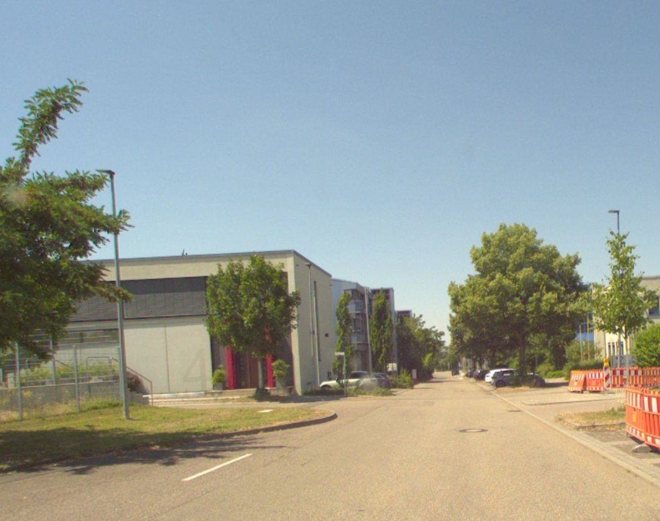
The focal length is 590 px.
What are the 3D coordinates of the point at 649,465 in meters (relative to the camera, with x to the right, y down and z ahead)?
(4.92, 3.04, 8.02)

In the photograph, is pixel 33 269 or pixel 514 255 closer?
pixel 33 269

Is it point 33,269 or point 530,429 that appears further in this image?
point 33,269

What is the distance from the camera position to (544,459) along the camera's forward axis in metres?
9.59

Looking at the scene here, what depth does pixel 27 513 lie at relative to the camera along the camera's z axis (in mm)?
8073

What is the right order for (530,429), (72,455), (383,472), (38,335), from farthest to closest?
(530,429), (72,455), (38,335), (383,472)

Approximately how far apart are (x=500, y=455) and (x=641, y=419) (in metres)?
2.76

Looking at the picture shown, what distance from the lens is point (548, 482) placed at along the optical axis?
7489mm

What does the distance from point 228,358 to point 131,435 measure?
24.7 metres

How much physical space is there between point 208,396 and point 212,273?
319 inches

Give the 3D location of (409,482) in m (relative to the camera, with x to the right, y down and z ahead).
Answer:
(1.15, 3.16, 8.22)

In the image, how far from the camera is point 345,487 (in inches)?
327

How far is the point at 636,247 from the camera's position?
618 inches

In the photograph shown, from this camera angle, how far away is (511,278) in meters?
38.7

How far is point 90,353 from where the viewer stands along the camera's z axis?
43847mm

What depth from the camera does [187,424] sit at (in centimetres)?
2042

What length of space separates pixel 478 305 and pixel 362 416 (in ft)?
62.5

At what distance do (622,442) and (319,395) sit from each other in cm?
2860

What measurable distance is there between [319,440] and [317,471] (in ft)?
17.1

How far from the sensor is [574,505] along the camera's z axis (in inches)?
238

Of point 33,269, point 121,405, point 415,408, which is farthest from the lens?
point 415,408

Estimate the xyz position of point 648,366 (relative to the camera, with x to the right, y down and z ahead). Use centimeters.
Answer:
(1792, 560, 3018)
